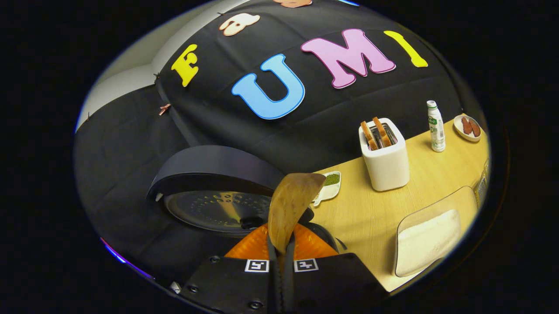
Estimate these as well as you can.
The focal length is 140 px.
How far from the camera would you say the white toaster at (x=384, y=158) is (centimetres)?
27.1

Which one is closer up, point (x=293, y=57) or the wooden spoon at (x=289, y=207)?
wooden spoon at (x=289, y=207)

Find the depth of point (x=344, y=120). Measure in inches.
21.7

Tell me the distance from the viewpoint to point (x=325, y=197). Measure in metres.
0.461

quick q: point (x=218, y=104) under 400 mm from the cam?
No

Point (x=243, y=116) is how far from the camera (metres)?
0.660

